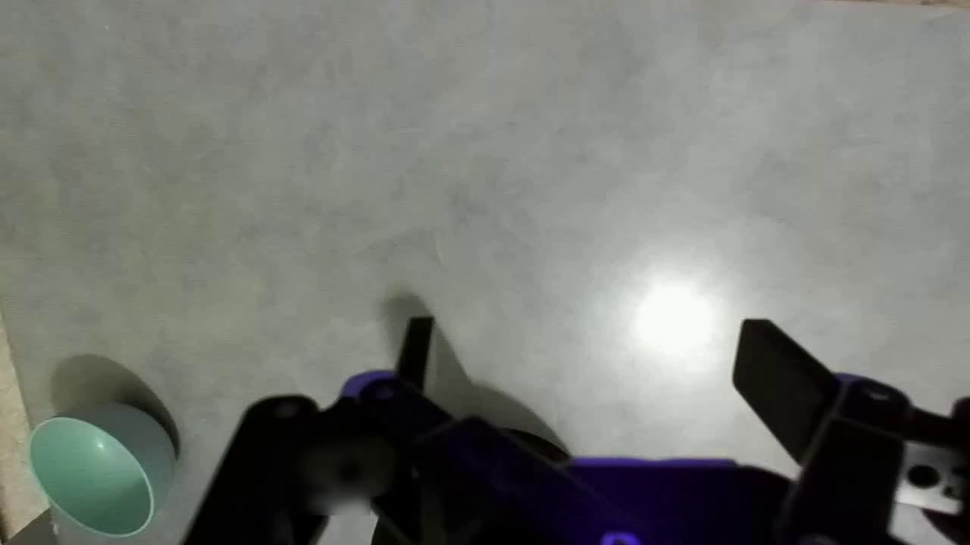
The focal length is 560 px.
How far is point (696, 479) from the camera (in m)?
0.092
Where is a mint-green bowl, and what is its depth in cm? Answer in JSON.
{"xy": [102, 451], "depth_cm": 62.4}
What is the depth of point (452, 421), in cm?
9.8
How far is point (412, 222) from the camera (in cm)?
47.5
